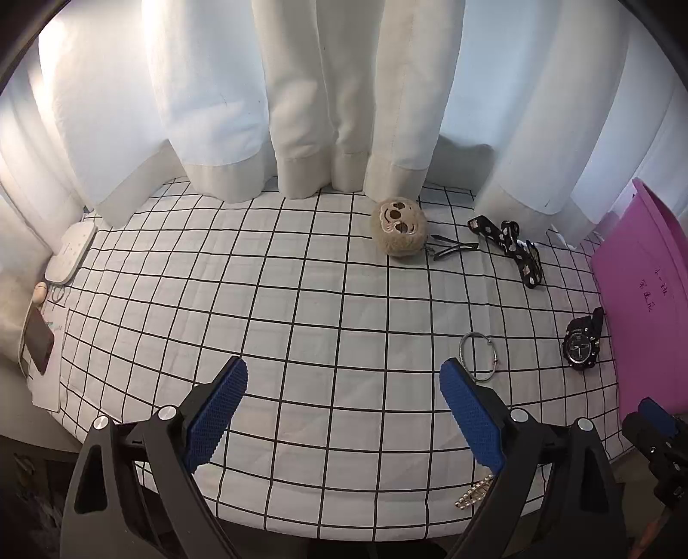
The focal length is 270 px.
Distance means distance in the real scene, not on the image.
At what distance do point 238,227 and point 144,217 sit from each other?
198 millimetres

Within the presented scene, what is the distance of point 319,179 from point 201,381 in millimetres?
290

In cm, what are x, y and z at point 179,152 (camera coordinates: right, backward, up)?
(-23.1, -28.8, 19.5)

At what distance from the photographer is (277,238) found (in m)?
0.318

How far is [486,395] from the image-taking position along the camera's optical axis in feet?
0.253

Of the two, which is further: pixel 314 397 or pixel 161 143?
pixel 161 143

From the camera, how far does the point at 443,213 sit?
342 millimetres

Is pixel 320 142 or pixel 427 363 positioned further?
pixel 320 142

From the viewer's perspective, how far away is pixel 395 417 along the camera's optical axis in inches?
8.56

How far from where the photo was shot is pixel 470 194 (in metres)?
0.371

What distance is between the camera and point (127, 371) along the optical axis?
0.222m

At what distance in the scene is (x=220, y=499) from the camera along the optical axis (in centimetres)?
16.8

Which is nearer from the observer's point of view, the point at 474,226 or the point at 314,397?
the point at 314,397

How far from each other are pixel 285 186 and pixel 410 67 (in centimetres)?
22.3

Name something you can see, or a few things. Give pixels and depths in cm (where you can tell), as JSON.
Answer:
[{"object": "dark phone", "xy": [37, 339]}, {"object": "table", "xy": [280, 301], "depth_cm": 27.5}]

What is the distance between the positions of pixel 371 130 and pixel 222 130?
0.184m

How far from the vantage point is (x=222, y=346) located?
24.8 cm

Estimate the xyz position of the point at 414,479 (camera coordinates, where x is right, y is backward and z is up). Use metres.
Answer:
(0.066, -0.186, -0.173)
